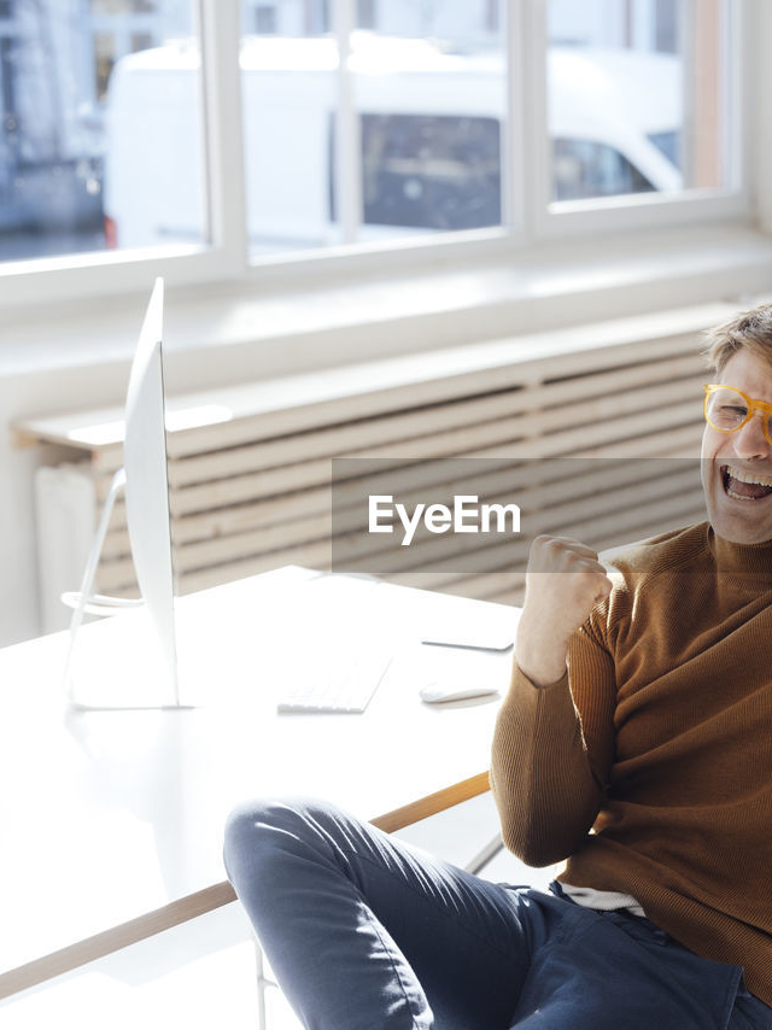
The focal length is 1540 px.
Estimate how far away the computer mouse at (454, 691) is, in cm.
192.5
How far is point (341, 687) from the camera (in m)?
1.936
